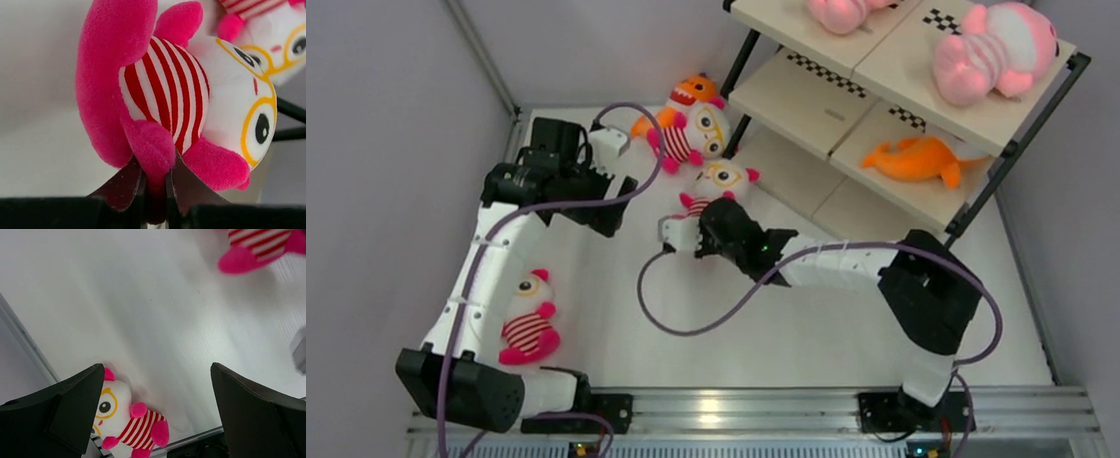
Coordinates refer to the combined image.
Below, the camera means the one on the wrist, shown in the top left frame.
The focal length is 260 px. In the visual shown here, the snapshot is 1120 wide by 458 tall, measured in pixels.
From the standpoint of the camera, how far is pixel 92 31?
0.104 m

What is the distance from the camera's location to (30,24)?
0.579ft

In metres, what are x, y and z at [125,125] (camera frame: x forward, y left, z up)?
(0.108, 0.012, -0.005)

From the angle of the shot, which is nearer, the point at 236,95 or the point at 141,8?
the point at 141,8

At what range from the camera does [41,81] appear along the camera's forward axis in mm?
189

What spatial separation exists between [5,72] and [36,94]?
0.082 feet

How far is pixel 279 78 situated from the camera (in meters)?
0.330

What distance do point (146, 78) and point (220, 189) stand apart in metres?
0.083

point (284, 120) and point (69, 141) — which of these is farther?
point (284, 120)

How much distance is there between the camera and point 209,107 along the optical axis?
161 mm

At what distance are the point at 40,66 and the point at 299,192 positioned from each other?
22.34 inches

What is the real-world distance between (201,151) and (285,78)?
0.813 feet

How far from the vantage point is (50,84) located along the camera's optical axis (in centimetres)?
19.4

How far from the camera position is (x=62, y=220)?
0.033m

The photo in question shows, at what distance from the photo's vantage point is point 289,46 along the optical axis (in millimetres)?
300

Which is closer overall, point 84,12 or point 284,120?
point 84,12

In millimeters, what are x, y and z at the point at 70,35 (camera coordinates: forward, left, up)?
(198, 63, 61)
